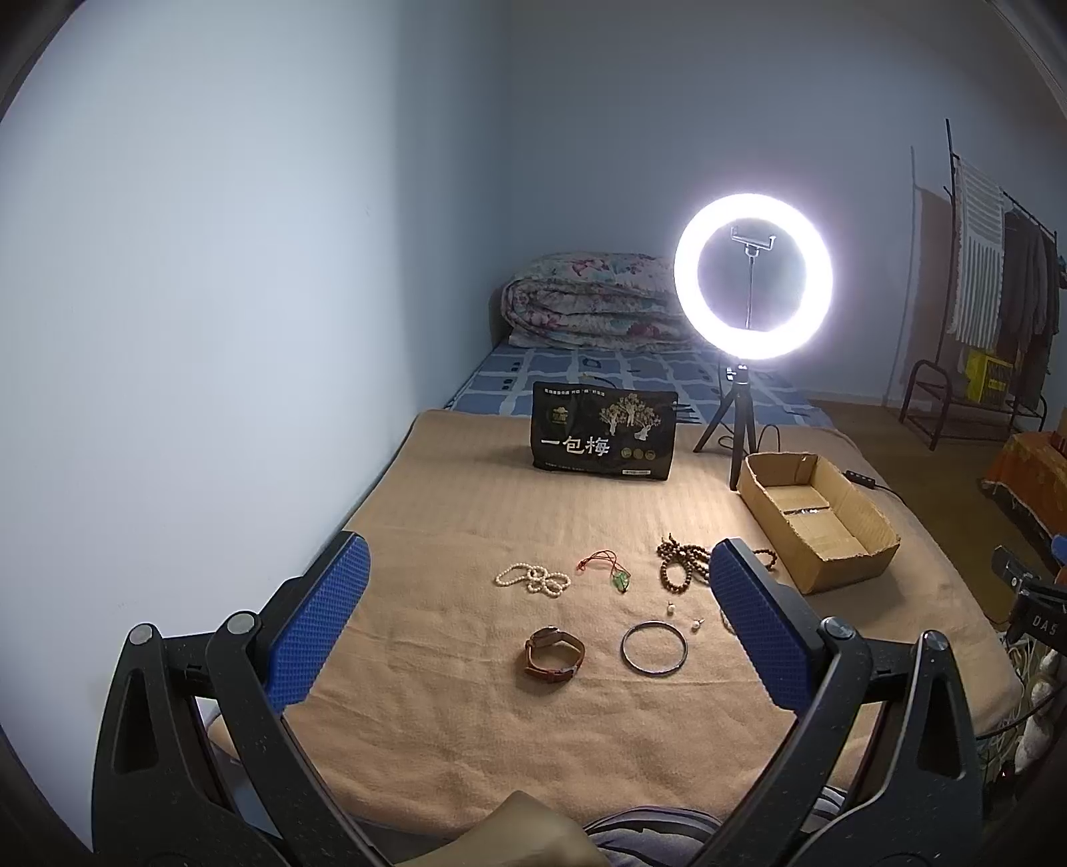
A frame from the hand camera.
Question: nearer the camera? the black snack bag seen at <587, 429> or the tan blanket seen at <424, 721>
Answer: The tan blanket.

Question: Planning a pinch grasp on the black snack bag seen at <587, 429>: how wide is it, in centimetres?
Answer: Around 14.1 centimetres.

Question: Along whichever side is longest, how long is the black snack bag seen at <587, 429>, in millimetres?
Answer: Around 233 millimetres.

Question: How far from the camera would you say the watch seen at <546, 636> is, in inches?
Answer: Around 14.8 inches.

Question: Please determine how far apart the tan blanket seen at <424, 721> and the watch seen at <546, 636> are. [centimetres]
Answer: Around 15.1 centimetres.

